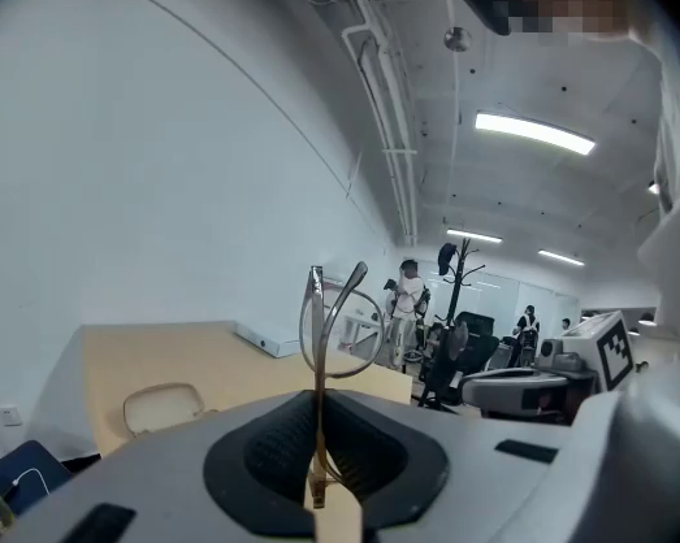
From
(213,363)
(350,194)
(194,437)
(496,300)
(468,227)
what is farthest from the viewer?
(468,227)

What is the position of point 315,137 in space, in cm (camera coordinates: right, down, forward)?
(-17.9, -113.3, 147.4)

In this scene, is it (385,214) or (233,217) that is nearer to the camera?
(233,217)

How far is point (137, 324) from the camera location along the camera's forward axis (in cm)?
53.2

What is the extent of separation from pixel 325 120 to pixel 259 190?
42.30 inches

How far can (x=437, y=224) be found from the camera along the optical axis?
179.13 inches

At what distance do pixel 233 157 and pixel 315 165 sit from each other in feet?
2.64

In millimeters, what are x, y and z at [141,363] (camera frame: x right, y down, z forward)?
(-550, 250, 345)

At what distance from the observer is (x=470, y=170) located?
3.09 metres

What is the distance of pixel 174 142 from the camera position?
580 mm

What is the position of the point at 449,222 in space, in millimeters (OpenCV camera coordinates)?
(2562, -1159, 4347)

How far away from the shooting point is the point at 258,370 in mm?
567

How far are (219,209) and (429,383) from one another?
1948 millimetres

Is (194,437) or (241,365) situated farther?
(241,365)

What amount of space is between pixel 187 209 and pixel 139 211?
21.5cm

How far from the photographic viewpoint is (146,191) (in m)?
0.53

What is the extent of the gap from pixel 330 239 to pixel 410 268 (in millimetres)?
1190

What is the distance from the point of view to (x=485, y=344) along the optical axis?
132.2 cm

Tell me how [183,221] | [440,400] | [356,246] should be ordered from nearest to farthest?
[183,221] < [440,400] < [356,246]

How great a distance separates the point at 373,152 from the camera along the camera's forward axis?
2720mm

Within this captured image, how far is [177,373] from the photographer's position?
38.5cm

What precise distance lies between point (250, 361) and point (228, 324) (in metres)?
0.42

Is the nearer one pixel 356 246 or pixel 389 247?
pixel 356 246
